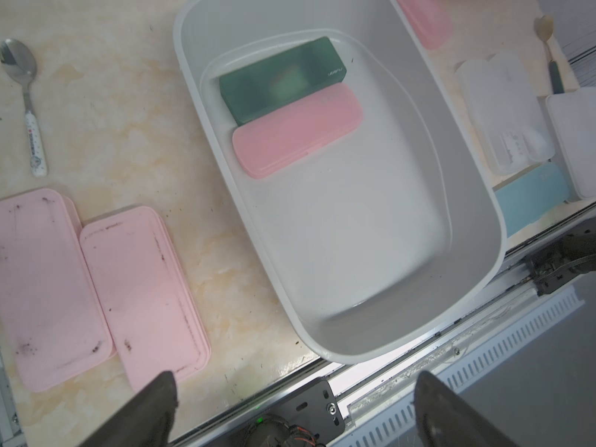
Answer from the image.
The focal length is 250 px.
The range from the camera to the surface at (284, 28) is 390 millimetres.
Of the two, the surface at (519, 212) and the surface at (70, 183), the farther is the surface at (519, 212).
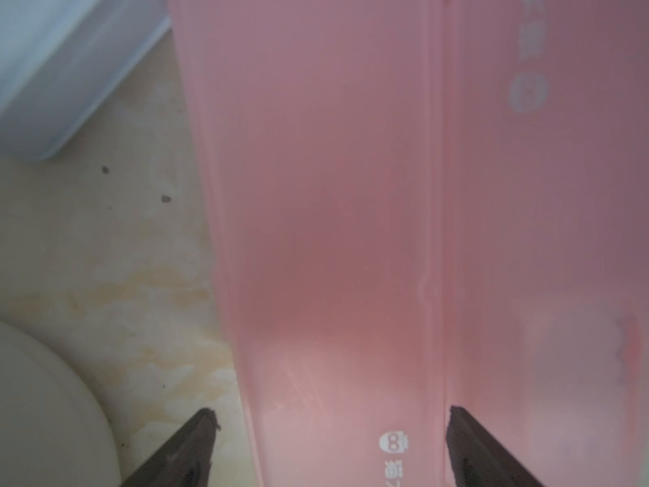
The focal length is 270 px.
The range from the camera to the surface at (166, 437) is 127 millimetres.
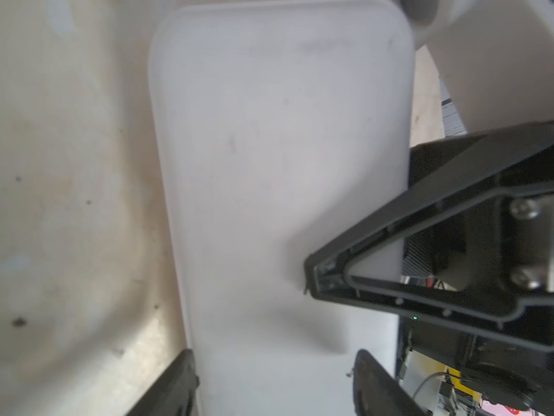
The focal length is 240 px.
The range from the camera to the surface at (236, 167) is 80 millimetres.
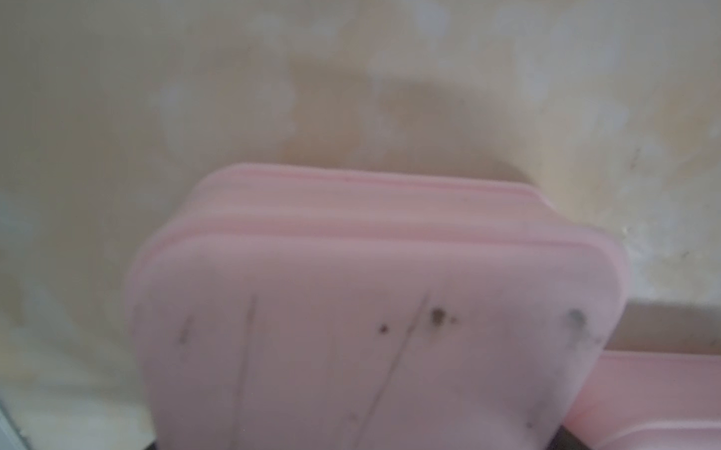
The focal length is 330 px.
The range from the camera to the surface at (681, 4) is 67 millimetres.
